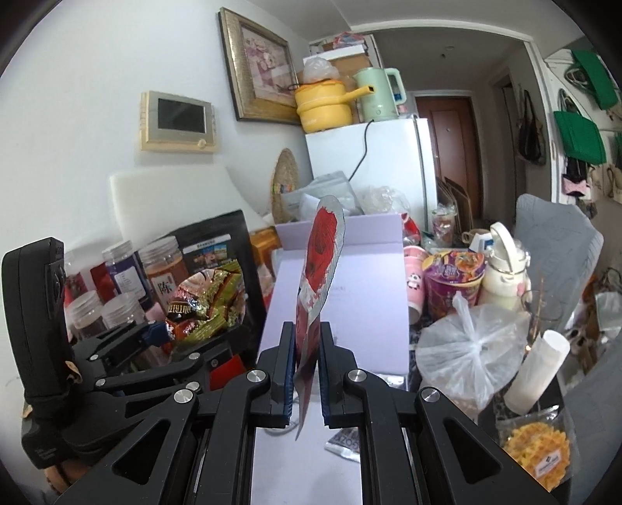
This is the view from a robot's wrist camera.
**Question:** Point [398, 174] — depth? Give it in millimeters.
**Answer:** Approximately 835 millimeters.

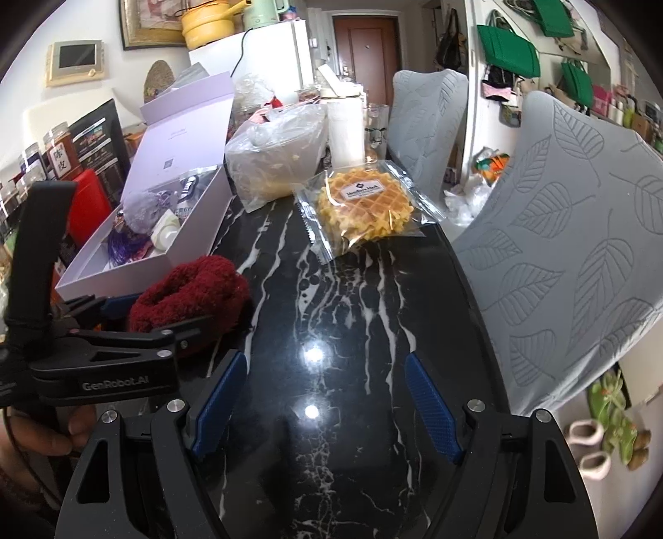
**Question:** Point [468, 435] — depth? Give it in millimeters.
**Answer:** Approximately 61 millimeters.

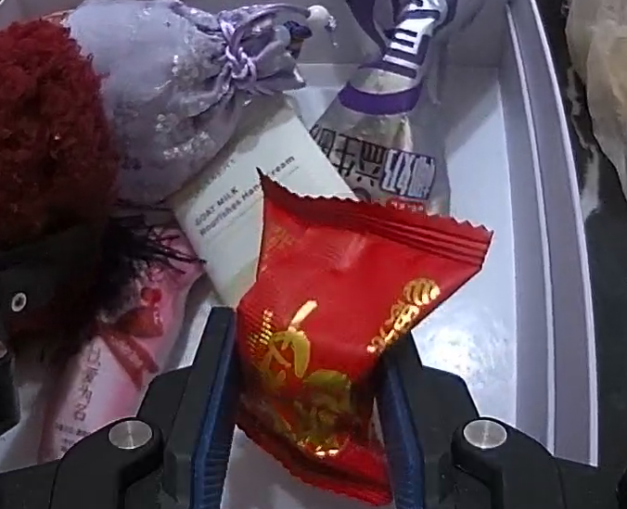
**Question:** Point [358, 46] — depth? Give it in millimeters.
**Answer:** Approximately 214 millimeters.

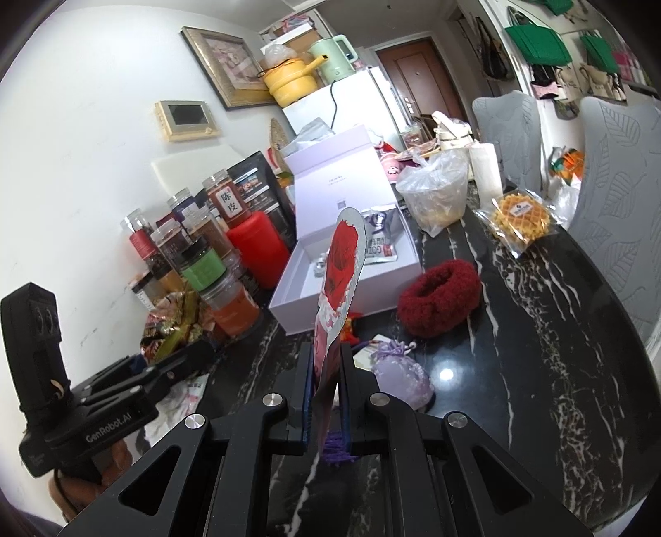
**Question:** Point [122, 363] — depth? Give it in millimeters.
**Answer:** Approximately 156 millimeters.

